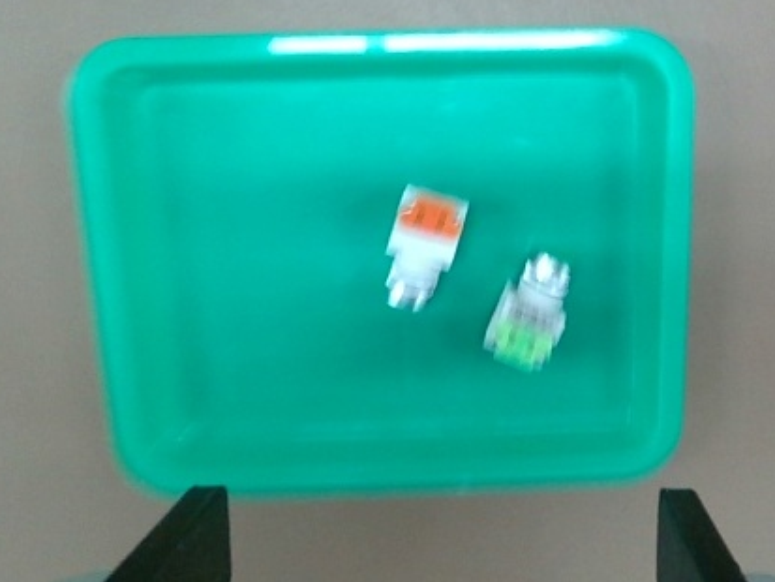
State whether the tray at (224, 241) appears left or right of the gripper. Left.
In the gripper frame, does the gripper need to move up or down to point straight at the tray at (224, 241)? Up.
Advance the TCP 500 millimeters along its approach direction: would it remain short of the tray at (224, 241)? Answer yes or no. No.
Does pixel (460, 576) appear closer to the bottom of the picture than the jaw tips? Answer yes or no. Yes.
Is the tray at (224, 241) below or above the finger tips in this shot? Above.
